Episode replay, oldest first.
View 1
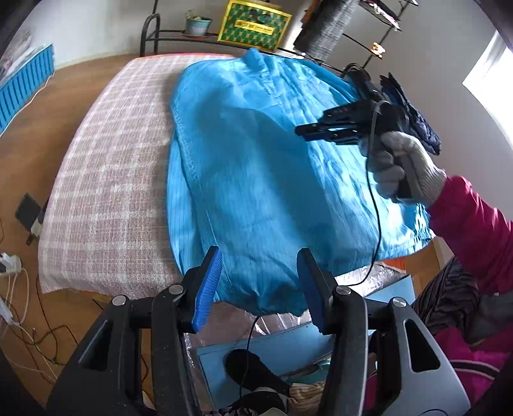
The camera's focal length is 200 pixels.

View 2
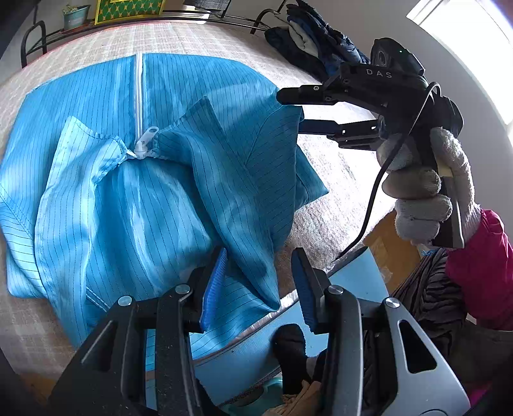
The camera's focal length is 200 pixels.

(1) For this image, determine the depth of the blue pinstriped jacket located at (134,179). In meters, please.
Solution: approx. 0.121 metres
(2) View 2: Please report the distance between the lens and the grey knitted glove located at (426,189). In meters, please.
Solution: approx. 0.114 metres
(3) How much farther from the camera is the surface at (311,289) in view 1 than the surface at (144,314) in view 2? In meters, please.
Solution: 0.028 metres
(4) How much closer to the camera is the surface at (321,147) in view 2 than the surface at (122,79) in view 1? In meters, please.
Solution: 0.100 metres
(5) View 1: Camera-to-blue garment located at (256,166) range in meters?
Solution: approx. 0.304 metres
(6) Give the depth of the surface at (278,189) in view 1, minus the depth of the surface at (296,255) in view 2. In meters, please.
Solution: 0.187 metres
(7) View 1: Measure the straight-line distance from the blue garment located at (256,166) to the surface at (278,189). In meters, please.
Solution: approx. 0.049 metres
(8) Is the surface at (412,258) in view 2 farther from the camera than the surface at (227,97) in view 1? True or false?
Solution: true
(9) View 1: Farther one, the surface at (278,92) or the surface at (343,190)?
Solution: the surface at (278,92)
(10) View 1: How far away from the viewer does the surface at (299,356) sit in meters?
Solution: approx. 0.452 metres
